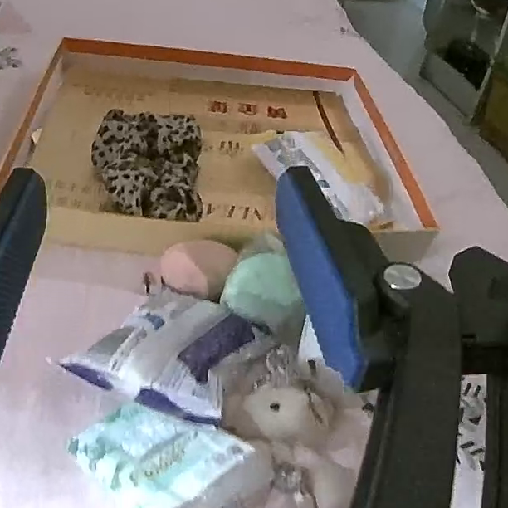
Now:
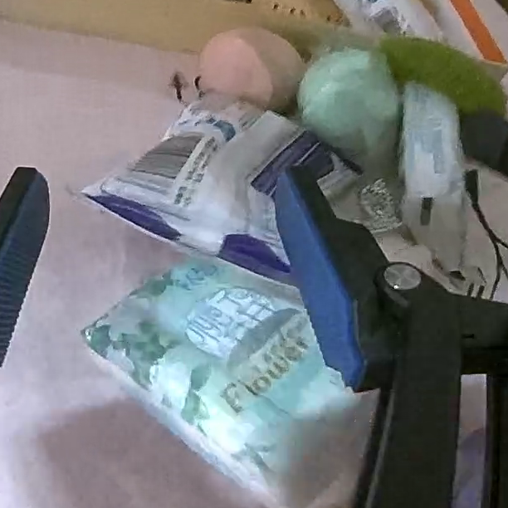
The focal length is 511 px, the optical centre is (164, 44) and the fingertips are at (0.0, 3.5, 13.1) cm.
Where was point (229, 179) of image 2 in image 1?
[154, 353]
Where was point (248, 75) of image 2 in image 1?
[191, 275]
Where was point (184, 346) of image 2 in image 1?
[117, 450]
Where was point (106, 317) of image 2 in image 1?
[78, 435]
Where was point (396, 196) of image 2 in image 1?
[294, 357]
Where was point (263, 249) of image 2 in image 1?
[163, 397]
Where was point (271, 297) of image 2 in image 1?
[172, 424]
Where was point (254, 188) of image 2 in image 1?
[176, 357]
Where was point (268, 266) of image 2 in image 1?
[167, 407]
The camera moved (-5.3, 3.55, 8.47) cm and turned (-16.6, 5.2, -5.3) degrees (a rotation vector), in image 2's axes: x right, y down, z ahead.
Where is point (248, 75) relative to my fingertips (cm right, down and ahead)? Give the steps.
In image 1: (191, 275)
Lens distortion: large, but it mostly cancels out here
Corrected for the turn = (191, 275) rotated by (16.6, -5.2, 5.3) degrees = (131, 113)
Shift in x = 131 − 248 = -117 px
Pixels from centre = 131 − 164 = -33 px
Depth = (focal length × move right − pixels from centre × move ahead) ÷ shift = (511 × (-5.3) − (-33) × 8.47) ÷ (-117) = (-2708.3 − (-279.51)) ÷ (-117) = -2428.79 ÷ (-117) = 20.8 cm
Right of the camera = (x − centre x) × depth ÷ focal length = (248 − 164) × 20.8 ÷ 511 = 3.4 cm
Down from the camera = (y − centre y) × depth ÷ focal length = (75 − 44) × 20.8 ÷ 511 = 1.3 cm
Offset = (right, down, depth) − fingertips = (3.4, 1.3, 20.8) − (0.0, 3.5, 13.1) = (3.4, -2.2, 7.7) cm
Between the fingers? no
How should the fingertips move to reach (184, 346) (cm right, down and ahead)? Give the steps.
In image 1: (117, 450)
Lens distortion: too large to triangulate
Depth ≈ 11.2 cm
Right of the camera ≈ 0.5 cm
Down from the camera ≈ 7.6 cm
Offset = (right, down, depth) − fingertips = (0.5, 7.6, 11.2) − (0.0, 3.5, 13.1) = (0.5, 4.1, -1.9) cm
Between the fingers? no
